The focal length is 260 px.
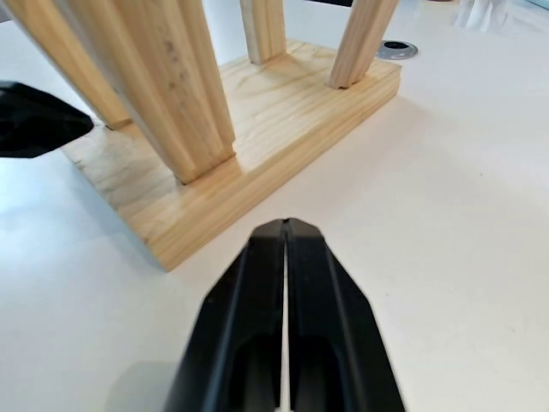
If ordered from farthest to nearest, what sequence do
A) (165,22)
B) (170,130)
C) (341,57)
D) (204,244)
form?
(341,57) → (204,244) → (170,130) → (165,22)

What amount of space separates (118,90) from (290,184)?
0.105 meters

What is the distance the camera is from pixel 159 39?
9.1cm

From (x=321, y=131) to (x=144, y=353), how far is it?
0.158 metres

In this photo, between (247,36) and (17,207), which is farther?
(247,36)

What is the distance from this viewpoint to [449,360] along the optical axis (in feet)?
0.337

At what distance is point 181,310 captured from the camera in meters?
0.122

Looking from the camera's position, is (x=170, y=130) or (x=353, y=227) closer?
(x=170, y=130)

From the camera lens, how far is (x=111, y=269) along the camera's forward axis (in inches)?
5.46

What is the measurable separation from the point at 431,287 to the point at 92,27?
0.163m

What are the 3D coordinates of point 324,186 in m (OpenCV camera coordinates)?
(0.030, -0.021, 0.169)

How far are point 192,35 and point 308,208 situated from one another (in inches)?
3.95

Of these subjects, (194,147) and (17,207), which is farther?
(17,207)

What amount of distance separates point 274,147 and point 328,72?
0.112 m

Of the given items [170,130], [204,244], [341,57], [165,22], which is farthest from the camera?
[341,57]

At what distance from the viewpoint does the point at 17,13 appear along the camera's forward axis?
0.121 m

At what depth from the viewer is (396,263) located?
13.2 cm

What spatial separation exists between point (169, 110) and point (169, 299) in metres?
0.086

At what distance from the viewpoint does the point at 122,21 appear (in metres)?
0.080

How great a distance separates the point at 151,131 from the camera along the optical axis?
11.3 cm

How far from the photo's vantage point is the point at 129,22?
82 mm

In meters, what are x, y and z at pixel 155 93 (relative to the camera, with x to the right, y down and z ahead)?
(-0.047, -0.048, 0.101)

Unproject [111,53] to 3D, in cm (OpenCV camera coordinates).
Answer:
(-5.4, -5.4, 8.4)
